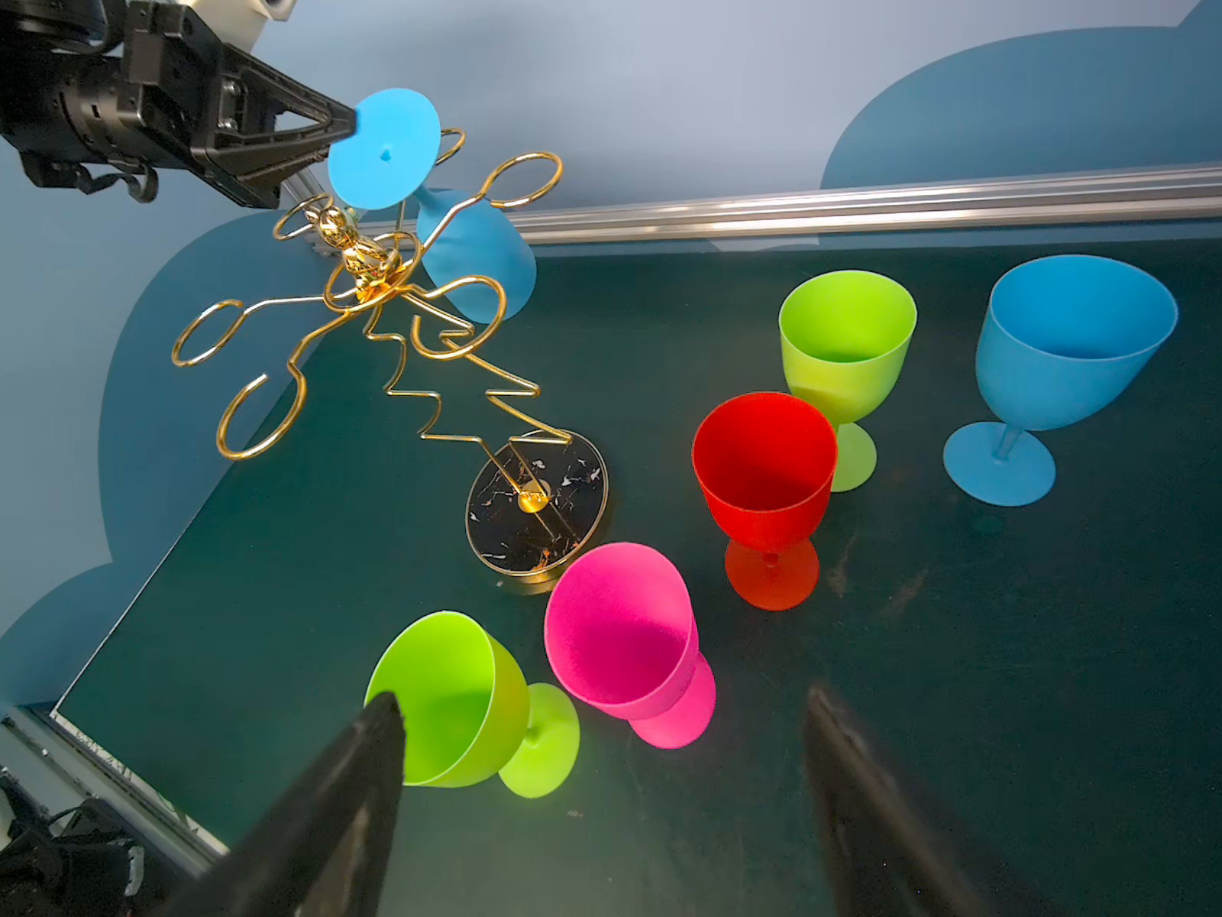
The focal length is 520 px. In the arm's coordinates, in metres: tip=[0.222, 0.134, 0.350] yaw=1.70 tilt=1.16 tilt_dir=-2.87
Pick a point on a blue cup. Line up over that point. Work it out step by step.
Blue cup: pixel (1084, 316)
Spot straight below the gripper: (738, 818)
Gap right in the picture ~ 0.275 m
Gap up in the picture ~ 0.240 m
Picture right, in the arm's axes = (cos(yaw), sin(yaw)) = (cos(1.70), sin(1.70)) = (-0.129, 0.992)
Picture up, in the arm's axes = (-sin(yaw), cos(yaw)) = (-0.992, -0.129)
Move = gap right * picture right + gap up * picture up = 0.275 * (-0.129, 0.992) + 0.240 * (-0.992, -0.129) = (-0.274, 0.242) m
Goal = tip + move = (0.222, 0.134) + (-0.274, 0.242) = (-0.052, 0.376) m
Length of the move = sqrt((-0.274)**2 + 0.242**2) = 0.366 m
Lined up to begin with (within 0.02 m)? 0.366 >= 0.02, so no
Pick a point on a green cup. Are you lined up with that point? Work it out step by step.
Green cup: pixel (849, 316)
Spot straight below the gripper: (738, 818)
Gap right in the picture ~ 0.142 m
Gap up in the picture ~ 0.280 m
Picture right, in the arm's axes = (cos(yaw), sin(yaw)) = (cos(1.70), sin(1.70)) = (-0.129, 0.992)
Picture up, in the arm's axes = (-sin(yaw), cos(yaw)) = (-0.992, -0.129)
Move = gap right * picture right + gap up * picture up = 0.142 * (-0.129, 0.992) + 0.280 * (-0.992, -0.129) = (-0.296, 0.105) m
Goal = tip + move = (0.222, 0.134) + (-0.296, 0.105) = (-0.074, 0.239) m
Length of the move = sqrt((-0.296)**2 + 0.105**2) = 0.314 m
Lined up (within 0.02 m)? 0.314 >= 0.02, so no
